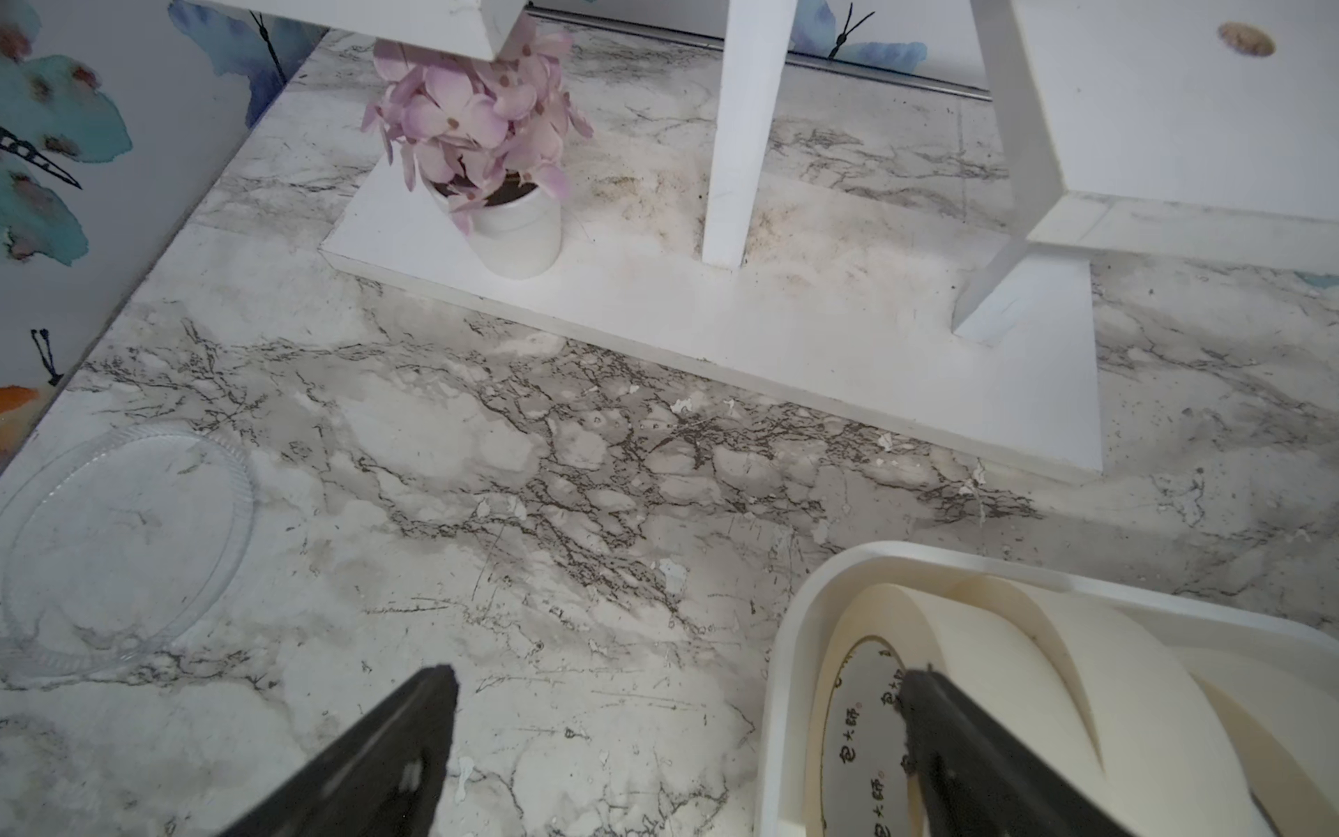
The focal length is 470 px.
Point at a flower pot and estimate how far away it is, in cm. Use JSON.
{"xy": [513, 239], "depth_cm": 24.6}
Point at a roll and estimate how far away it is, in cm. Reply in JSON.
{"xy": [1174, 774], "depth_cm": 11.4}
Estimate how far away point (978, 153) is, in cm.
36.5
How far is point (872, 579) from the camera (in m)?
0.19
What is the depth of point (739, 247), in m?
0.28
